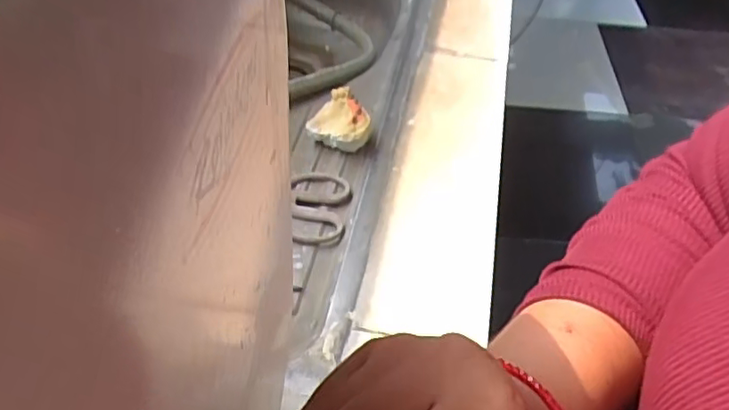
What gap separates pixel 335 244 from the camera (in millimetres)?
523

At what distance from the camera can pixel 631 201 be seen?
0.32 metres

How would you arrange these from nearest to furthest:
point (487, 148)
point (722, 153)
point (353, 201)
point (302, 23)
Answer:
point (722, 153)
point (353, 201)
point (487, 148)
point (302, 23)

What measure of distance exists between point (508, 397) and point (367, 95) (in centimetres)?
51.6

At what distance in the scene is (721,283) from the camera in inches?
8.85

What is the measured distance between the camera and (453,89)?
664mm

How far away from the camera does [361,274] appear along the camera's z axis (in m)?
0.50

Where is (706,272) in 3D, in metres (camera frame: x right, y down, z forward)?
(0.133, 0.026, 0.234)

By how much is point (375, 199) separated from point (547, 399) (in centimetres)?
34.3

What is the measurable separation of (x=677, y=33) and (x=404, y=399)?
2.65 metres

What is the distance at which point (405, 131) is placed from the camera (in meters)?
0.62

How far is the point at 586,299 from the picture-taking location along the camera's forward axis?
0.27 metres

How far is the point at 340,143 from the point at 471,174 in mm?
133

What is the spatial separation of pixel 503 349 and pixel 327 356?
8.28 inches

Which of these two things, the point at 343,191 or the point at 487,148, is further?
the point at 487,148

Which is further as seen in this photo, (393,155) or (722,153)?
(393,155)

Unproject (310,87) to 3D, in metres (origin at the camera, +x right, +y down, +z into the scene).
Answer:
(-0.059, -0.128, 0.656)

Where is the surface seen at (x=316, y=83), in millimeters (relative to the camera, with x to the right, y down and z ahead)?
(-52, -134, 661)

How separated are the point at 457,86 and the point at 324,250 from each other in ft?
0.87

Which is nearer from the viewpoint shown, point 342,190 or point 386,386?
point 386,386

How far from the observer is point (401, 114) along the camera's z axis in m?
0.63

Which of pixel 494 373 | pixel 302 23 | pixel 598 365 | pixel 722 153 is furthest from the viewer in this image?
pixel 302 23

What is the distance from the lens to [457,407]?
165mm
